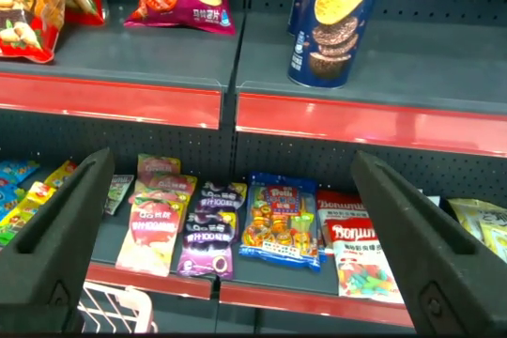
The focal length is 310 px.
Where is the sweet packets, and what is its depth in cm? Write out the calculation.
Pixel: (212, 230)
Edges: (185, 224), (237, 233)
Size in pixels = √((237 - 185)² + (233 - 224)²) = 53 px
Physical size ≈ 11.4 cm
Depth = focal length · physical size / size in pixels = 310 · 11.4 / 53 = 66.7 cm
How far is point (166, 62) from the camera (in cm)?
36.9
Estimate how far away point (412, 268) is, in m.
0.095
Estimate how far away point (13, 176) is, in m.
0.775
